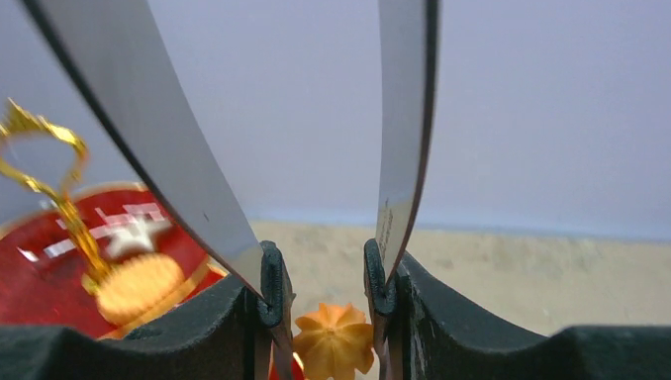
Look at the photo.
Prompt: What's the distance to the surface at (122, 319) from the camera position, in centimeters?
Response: That's 23.4 cm.

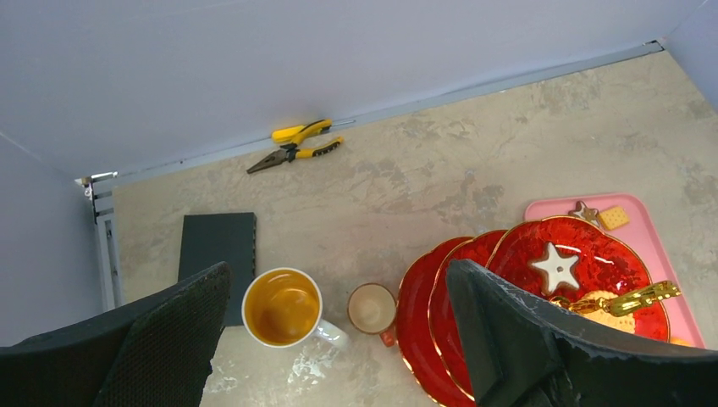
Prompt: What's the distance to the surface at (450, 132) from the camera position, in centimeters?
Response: That's 64.6 cm.

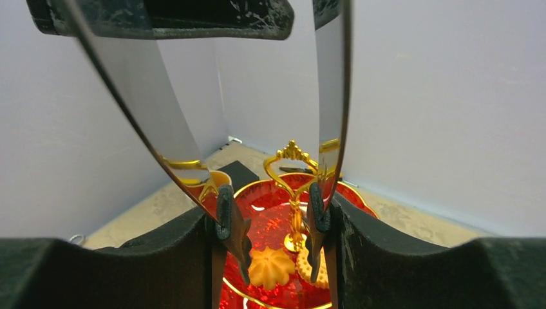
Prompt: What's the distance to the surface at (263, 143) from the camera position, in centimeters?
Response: That's 83.6 cm.

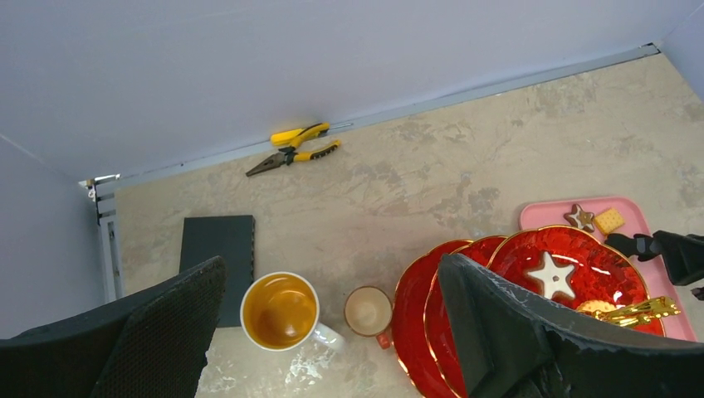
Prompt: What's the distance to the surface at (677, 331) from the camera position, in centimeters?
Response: That's 54.1 cm.

